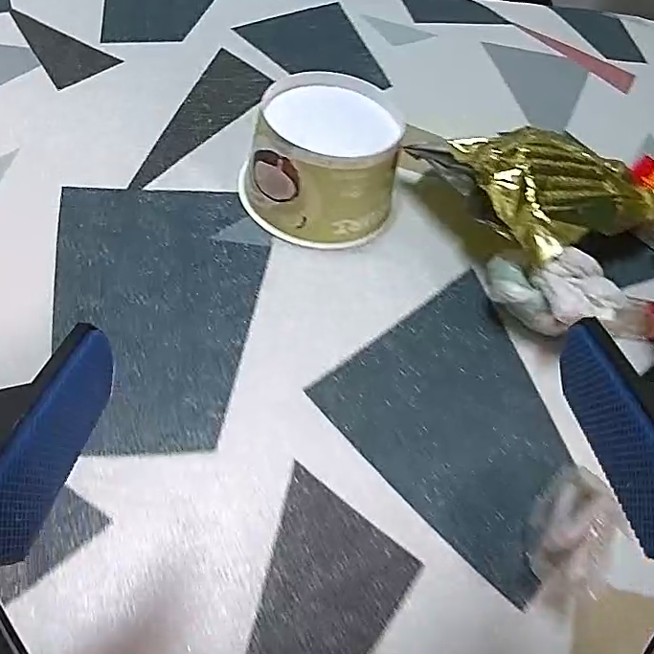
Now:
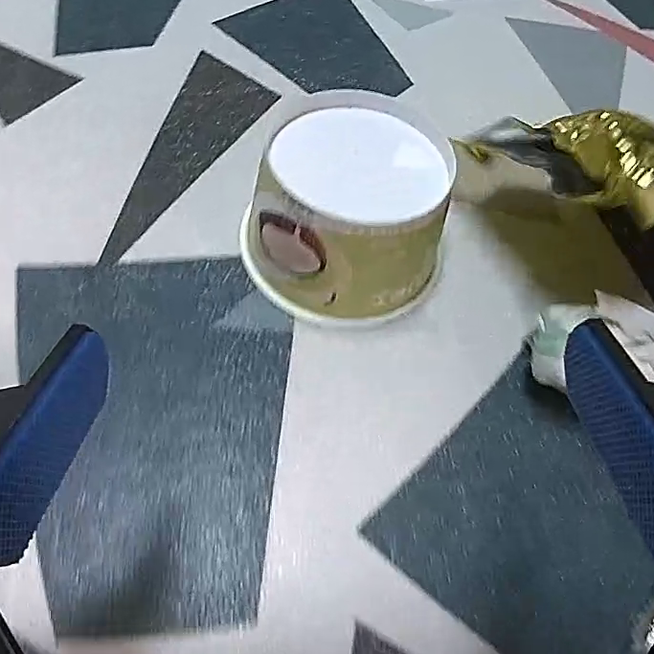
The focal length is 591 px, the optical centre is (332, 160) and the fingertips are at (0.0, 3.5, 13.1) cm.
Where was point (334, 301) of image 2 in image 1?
[304, 224]
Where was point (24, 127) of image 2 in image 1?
[73, 93]
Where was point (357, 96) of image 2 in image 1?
[341, 78]
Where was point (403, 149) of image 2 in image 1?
[373, 119]
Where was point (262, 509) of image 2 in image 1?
[231, 370]
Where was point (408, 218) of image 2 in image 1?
[367, 155]
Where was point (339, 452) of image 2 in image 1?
[297, 337]
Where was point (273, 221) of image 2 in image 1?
[263, 157]
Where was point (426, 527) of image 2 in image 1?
[363, 398]
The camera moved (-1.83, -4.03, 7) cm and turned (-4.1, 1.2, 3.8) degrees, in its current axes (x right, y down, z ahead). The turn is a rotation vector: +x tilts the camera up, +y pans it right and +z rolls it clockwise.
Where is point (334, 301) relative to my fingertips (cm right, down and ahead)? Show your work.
Match in image 1: (304, 224)
Lens distortion: small
Without the rotation = (304, 224) rotated by (4.1, -1.2, -3.8) degrees = (295, 184)
Parallax in y = 184 - 301 = -117 px
Pixels from centre = 184 - 160 = 24 px
Depth = (focal length * move down - pixels from centre * move ahead) / parallax = (591 * (-4.03) - 24 * 7) / (-117) = (-2381.73 - 168) / (-117) = -2549.73 / (-117) = 21.8 cm
Right of the camera = (x - centre x) * depth / focal length = (334 - 332) * 21.8 / 591 = 0.1 cm
Down from the camera = (y - centre y) * depth / focal length = (301 - 160) * 21.8 / 591 = 5.2 cm
Offset = (right, down, depth) - fingertips = (0.1, 5.2, 21.8) - (0.0, 3.5, 13.1) = (0.1, 1.7, 8.7) cm
Between the fingers? no
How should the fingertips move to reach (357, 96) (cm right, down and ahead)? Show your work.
Match in image 1: (341, 78)
Lens distortion: small
Without the rotation = (341, 78) rotated by (4.1, -1.2, -3.8) degrees = (322, 34)
Parallax in y = 34 - 96 = -62 px
Pixels from centre = 34 - 160 = -126 px
Depth = (focal length * move down - pixels from centre * move ahead) / parallax = (591 * (-4.03) - (-126) * 7) / (-62) = (-2381.73 - (-882)) / (-62) = -1499.73 / (-62) = 24.2 cm
Right of the camera = (x - centre x) * depth / focal length = (357 - 332) * 24.2 / 591 = 1.0 cm
Down from the camera = (y - centre y) * depth / focal length = (96 - 160) * 24.2 / 591 = -2.6 cm
Offset = (right, down, depth) - fingertips = (1.0, -2.6, 24.2) - (0.0, 3.5, 13.1) = (1.0, -6.1, 11.1) cm
Between the fingers? no
